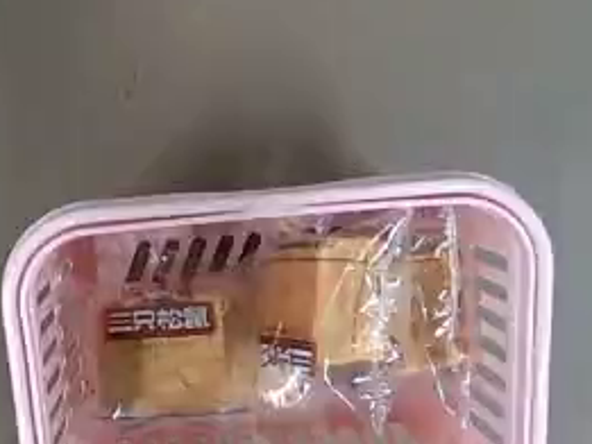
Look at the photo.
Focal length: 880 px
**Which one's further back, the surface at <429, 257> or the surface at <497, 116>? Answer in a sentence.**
The surface at <497, 116> is further away.

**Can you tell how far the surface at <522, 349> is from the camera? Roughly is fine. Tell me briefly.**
Around 48 centimetres.

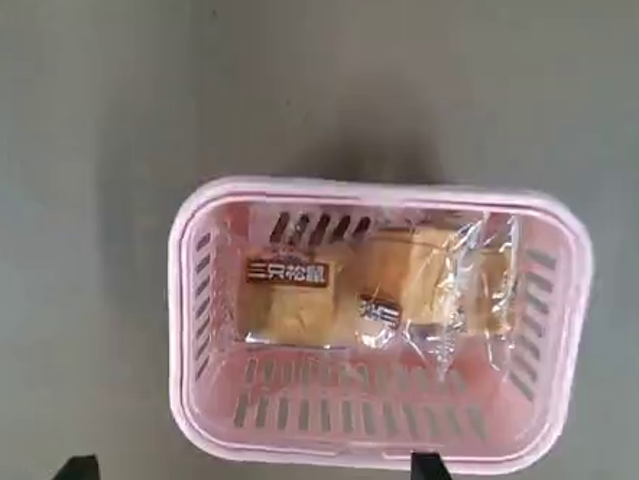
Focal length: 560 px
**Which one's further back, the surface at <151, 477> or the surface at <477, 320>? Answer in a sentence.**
The surface at <151, 477> is further away.

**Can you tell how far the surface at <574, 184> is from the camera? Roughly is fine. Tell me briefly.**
Around 51 centimetres.

